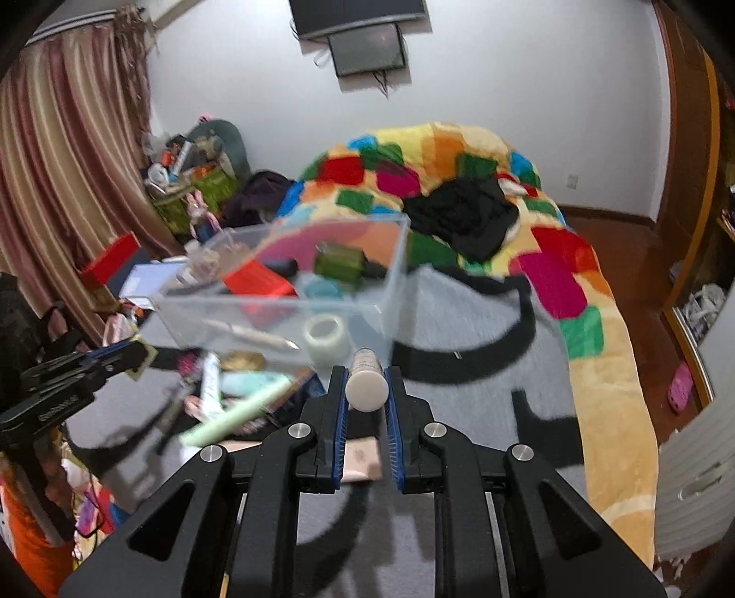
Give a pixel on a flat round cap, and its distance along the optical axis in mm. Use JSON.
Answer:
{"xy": [366, 389], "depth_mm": 94}

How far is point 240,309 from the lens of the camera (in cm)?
21.7

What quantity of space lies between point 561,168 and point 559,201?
24.4cm

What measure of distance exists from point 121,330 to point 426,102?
178.3 centimetres

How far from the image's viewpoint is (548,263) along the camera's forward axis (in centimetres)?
47.6

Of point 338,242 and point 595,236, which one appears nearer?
point 338,242

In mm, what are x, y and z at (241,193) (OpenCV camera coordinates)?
(-504, -427, 1015)

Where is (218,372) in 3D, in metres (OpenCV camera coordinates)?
(-0.139, 0.068, 0.234)

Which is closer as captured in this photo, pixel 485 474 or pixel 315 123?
pixel 485 474

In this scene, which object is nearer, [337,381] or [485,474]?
[485,474]

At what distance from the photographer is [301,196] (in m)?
0.818

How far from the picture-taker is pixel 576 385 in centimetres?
32.0

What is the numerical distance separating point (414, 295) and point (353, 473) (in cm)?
19.6

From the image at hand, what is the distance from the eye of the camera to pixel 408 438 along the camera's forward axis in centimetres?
7.4

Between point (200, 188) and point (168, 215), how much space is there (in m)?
0.397

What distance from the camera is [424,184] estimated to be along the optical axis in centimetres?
81.9

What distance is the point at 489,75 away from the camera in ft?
3.724

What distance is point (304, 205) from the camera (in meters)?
0.774
